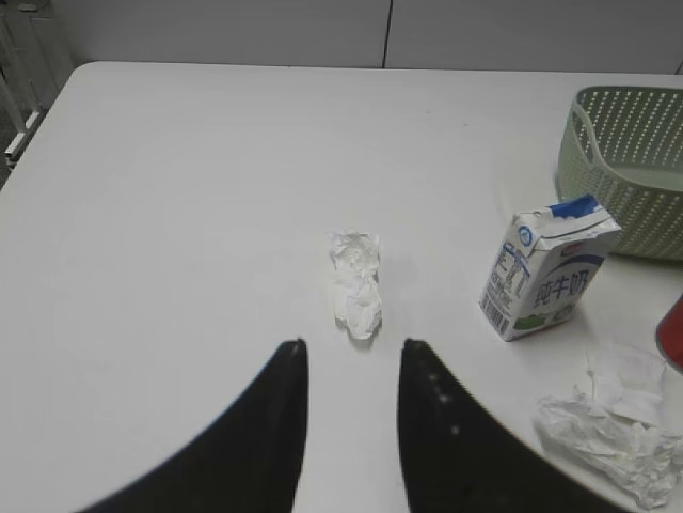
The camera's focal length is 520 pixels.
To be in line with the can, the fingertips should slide 23 cm right.
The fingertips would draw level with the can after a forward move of 23 cm.
